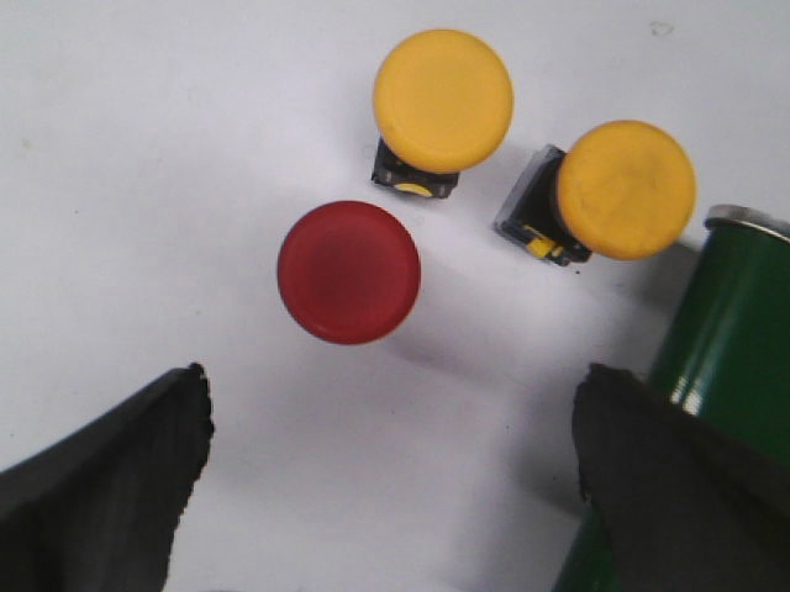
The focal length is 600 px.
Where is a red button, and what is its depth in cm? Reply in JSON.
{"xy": [349, 259], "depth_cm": 16.1}
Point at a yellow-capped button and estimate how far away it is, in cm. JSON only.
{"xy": [442, 93], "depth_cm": 16.3}
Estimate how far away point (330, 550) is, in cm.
23.3
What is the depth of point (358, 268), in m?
0.16
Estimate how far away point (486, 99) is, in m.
0.16
